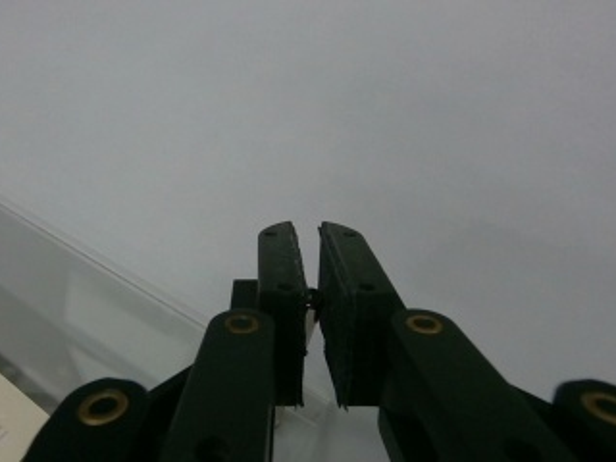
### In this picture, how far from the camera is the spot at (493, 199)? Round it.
17 centimeters

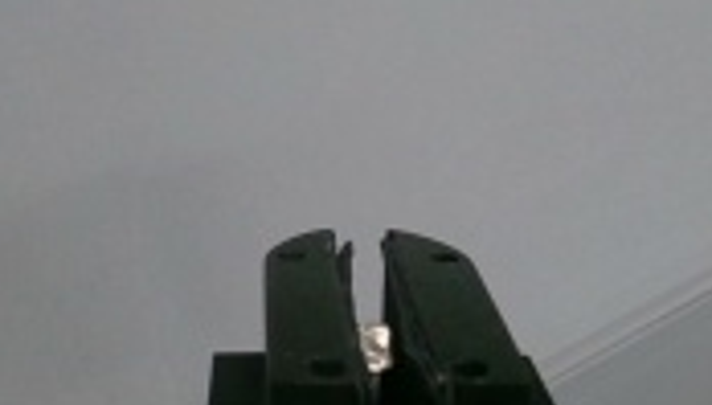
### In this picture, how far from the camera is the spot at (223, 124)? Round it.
17 centimeters

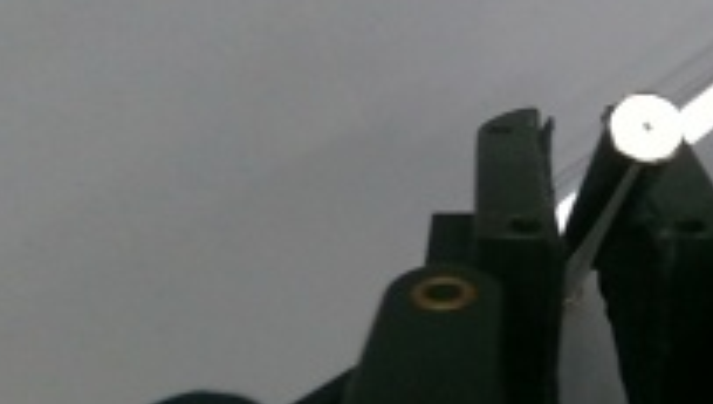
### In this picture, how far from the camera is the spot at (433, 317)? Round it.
7 centimeters

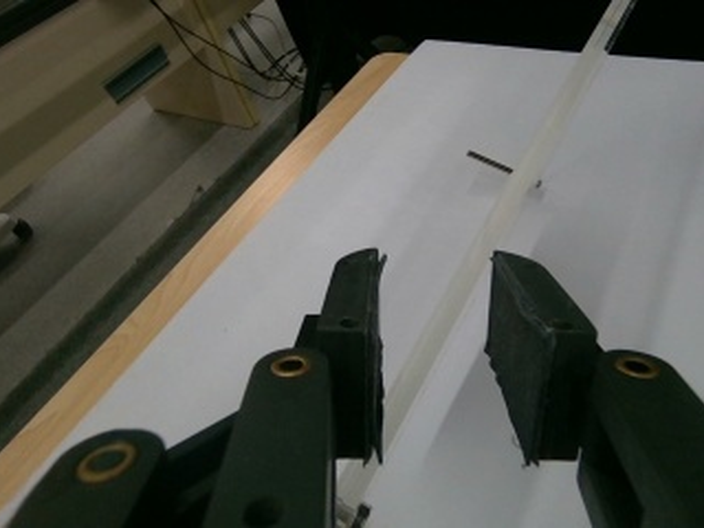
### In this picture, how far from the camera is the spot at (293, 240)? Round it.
45 centimeters

